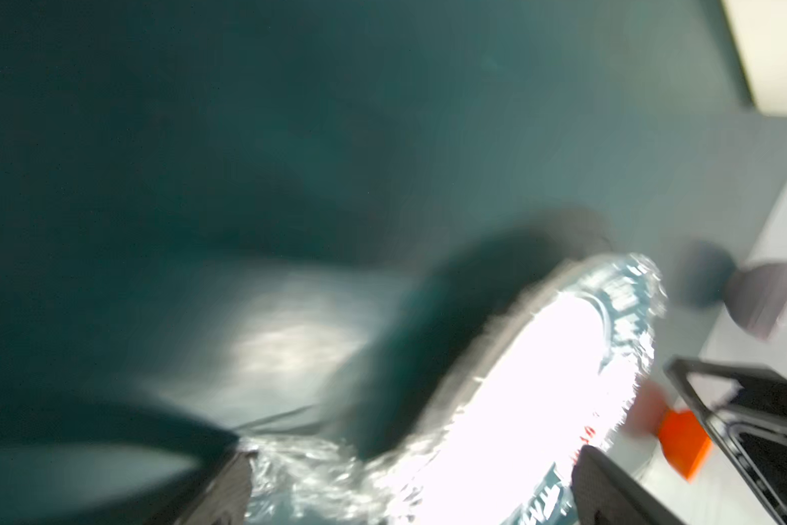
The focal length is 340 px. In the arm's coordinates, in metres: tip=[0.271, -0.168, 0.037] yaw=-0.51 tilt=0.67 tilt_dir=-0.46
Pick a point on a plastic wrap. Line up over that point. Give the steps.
Plastic wrap: at (535, 395)
Where the gripper would land: (359, 407)
Gap right in the image ≈ 0.095 m
Gap up in the image ≈ -0.039 m (measured parallel to the ground, though from here the point appears above the landing spot)
Image right, in the arm's axes = (cos(yaw), sin(yaw)) = (cos(-0.51), sin(-0.51)) = (0.873, -0.488)
Image up, in the arm's axes = (-sin(yaw), cos(yaw)) = (0.488, 0.873)
Move = gap right · image right + gap up · image up = 0.095 · (0.873, -0.488) + (-0.039) · (0.488, 0.873) = (0.064, -0.080) m
Goal = tip + move = (0.271, -0.168) + (0.064, -0.080) = (0.335, -0.248) m
Length of the move = √(0.064² + (-0.080)²) = 0.102 m
Lined up to begin with (within 0.02 m)? 0.102 ≥ 0.02, so no
